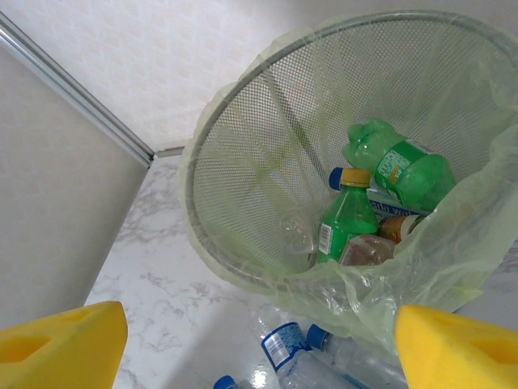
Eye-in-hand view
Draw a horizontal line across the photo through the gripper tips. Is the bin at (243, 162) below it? No.
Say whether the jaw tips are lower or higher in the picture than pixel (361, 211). In the picture, the jaw tips appear lower than pixel (361, 211).
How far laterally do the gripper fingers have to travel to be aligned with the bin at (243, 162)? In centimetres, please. About 2.1cm to the left, I think.
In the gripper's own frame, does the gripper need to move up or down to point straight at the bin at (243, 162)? You'd move down.
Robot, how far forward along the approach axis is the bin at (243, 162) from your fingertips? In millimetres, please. 270mm in the pointing direction.
